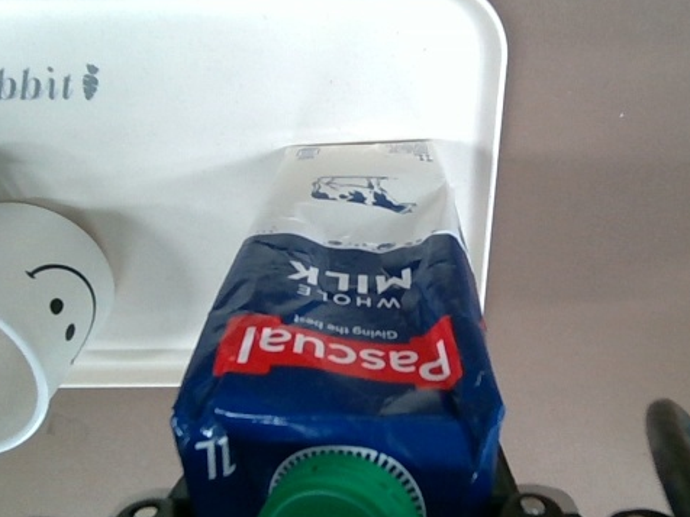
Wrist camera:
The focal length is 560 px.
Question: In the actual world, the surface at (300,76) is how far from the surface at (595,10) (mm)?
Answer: 140 mm

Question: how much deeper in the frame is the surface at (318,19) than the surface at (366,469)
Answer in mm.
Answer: 146 mm

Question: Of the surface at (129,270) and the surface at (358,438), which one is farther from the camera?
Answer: the surface at (129,270)

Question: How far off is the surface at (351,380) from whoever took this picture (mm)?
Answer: 116 mm

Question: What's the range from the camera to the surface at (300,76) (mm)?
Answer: 264 mm

